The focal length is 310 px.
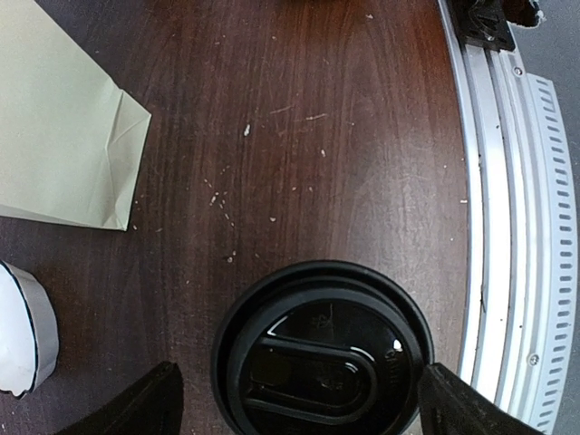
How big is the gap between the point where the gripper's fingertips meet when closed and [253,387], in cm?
2.1

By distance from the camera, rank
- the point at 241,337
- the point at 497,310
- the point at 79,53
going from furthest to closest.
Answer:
the point at 497,310 → the point at 79,53 → the point at 241,337

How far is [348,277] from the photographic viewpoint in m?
0.11

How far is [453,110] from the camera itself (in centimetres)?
22.9

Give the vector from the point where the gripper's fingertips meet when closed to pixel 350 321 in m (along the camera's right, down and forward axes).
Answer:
(0.017, -0.020, 0.010)

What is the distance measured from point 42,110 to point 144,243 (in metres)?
0.14

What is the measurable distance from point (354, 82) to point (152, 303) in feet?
0.82

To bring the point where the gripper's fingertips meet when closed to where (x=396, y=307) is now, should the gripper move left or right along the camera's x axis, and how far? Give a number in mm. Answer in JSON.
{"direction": "right", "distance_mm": 36}

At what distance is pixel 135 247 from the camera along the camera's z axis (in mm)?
232

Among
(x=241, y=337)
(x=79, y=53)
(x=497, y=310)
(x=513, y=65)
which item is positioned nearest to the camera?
(x=241, y=337)

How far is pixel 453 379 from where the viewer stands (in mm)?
77

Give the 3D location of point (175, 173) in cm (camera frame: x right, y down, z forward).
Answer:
(-10.2, -4.4, 23.7)

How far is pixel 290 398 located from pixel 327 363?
19mm

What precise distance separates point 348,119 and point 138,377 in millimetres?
282

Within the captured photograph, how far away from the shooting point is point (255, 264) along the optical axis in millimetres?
224

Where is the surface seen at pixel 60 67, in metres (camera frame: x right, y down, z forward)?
(-0.146, -0.097, 0.130)

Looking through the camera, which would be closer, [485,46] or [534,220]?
[534,220]

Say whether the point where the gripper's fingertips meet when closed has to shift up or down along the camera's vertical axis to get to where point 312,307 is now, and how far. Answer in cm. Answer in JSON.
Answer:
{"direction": "up", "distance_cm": 2.4}

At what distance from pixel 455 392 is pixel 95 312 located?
0.912ft

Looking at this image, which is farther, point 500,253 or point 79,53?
point 500,253

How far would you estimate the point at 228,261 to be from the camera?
0.23 metres

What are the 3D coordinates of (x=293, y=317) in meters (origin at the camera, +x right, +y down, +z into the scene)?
(-0.002, 0.032, 0.105)

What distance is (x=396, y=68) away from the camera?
9.34 inches

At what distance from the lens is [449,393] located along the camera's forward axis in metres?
0.07

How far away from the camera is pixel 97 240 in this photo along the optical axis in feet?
0.77

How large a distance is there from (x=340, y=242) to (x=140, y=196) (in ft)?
0.56

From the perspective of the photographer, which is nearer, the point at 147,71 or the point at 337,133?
the point at 337,133
